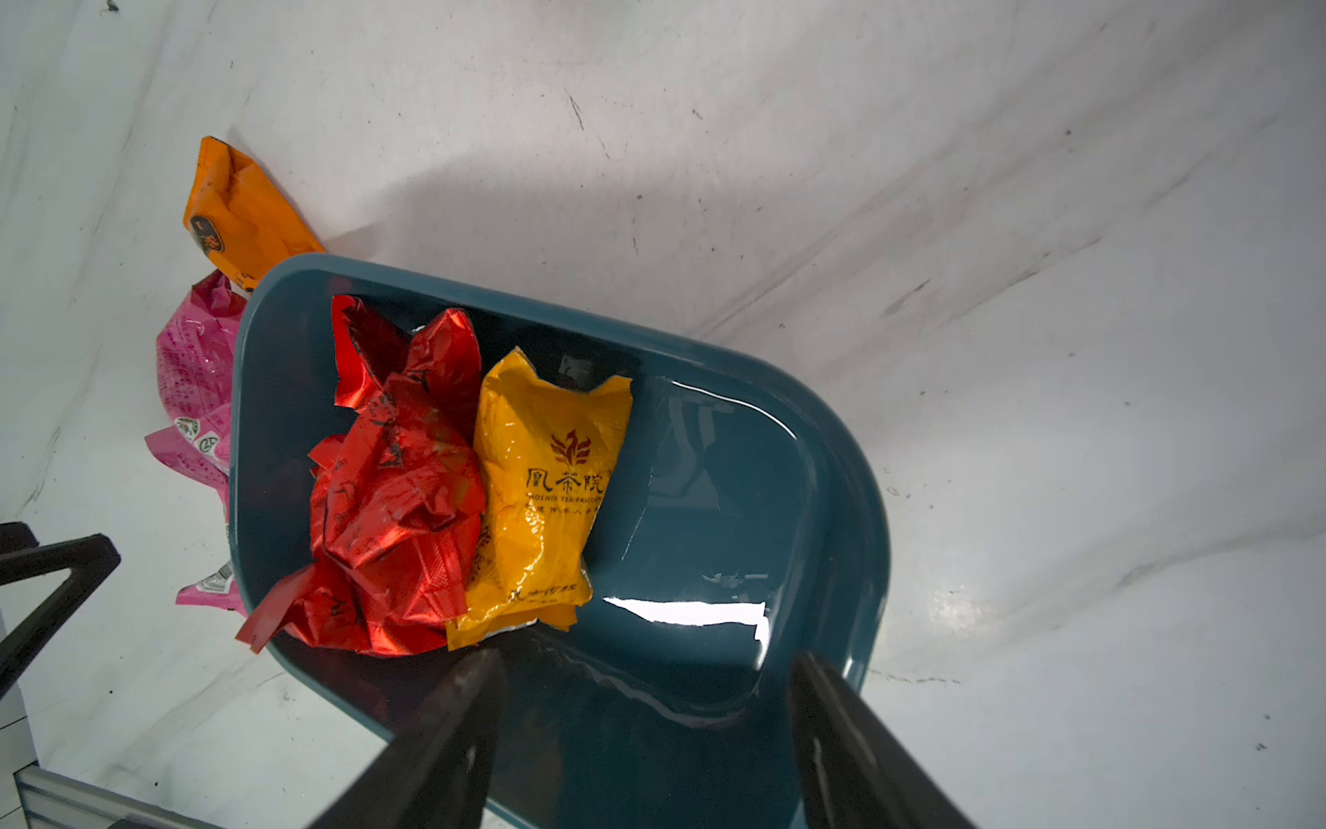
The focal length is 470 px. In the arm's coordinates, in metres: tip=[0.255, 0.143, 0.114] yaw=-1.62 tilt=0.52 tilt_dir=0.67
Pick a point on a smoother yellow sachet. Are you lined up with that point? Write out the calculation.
Smoother yellow sachet: pixel (539, 488)
Where the gripper would land: (736, 533)
Offset right in the picture ≈ -0.057 m
Offset up in the picture ≈ 0.022 m
Picture right, in the arm's axes = (cos(yaw), sin(yaw)) = (cos(-1.62), sin(-1.62)) = (-0.049, -0.999)
Picture up, in the arm's axes = (-sin(yaw), cos(yaw)) = (0.999, -0.049)
Move = offset right * picture right + offset up * picture up = -0.057 * (-0.049, -0.999) + 0.022 * (0.999, -0.049) = (0.025, 0.056) m
Target = tip + move = (0.255, 0.143) + (0.025, 0.056) = (0.280, 0.199) m
Length of the move = sqrt(0.025^2 + 0.056^2) = 0.061 m
Lined up (within 0.02 m)? 0.061 >= 0.02, so no
